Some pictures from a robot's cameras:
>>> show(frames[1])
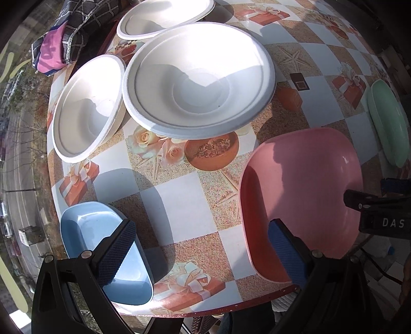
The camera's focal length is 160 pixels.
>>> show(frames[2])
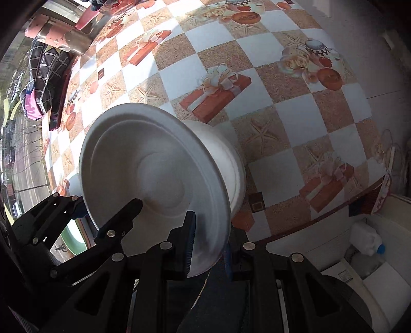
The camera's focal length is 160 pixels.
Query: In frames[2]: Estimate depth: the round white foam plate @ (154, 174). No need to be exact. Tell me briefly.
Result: 15 cm or so.
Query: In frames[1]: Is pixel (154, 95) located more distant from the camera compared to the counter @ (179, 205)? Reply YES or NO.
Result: NO
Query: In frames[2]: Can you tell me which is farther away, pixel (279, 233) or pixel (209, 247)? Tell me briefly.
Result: Pixel (279, 233) is further away.
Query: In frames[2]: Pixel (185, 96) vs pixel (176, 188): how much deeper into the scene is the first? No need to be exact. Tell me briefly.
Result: Roughly 8 cm.
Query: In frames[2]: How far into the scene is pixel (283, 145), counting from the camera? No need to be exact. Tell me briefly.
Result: It's 21 cm away.
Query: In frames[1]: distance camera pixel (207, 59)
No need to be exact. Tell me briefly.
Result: Looks like 14 cm.
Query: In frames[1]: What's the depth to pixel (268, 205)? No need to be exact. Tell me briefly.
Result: Depth: 14 cm.
